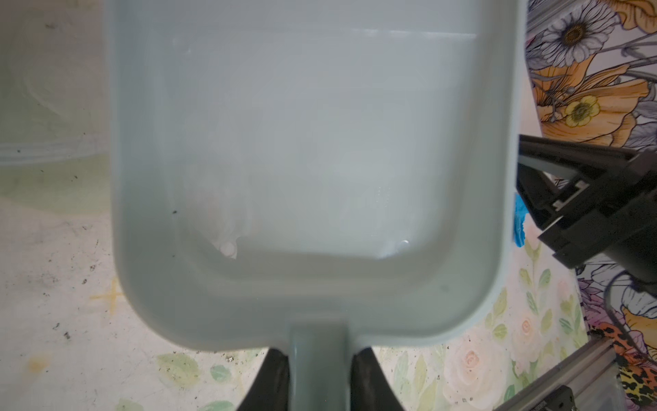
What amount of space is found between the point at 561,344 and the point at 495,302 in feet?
0.667

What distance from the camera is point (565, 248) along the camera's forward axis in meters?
0.176

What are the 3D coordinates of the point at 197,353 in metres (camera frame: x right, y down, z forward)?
(-0.122, 0.145, 0.229)

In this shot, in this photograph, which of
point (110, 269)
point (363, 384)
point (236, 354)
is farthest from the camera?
point (236, 354)

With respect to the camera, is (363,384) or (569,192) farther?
(569,192)

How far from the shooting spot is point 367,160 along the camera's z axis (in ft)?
0.261

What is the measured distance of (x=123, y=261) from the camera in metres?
0.081

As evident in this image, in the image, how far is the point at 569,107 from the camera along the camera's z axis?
557mm

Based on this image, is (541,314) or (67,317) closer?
(67,317)

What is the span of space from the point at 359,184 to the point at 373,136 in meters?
0.016

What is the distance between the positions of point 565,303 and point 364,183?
66.2 cm

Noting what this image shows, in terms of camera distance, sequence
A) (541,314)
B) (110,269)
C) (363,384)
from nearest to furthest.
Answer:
1. (363,384)
2. (110,269)
3. (541,314)

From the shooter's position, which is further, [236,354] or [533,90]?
[533,90]

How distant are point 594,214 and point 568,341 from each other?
1.603 ft

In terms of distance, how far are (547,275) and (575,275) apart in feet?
0.392

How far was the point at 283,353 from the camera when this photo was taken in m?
0.076

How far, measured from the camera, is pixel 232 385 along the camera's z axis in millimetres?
236

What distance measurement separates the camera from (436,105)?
79 millimetres

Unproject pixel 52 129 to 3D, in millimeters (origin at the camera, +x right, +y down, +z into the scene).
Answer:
(-246, -58, 211)

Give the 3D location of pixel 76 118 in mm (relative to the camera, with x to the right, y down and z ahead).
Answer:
(-231, -70, 218)

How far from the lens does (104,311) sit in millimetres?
208

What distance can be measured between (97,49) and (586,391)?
86.0cm

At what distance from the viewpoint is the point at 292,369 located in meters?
0.069
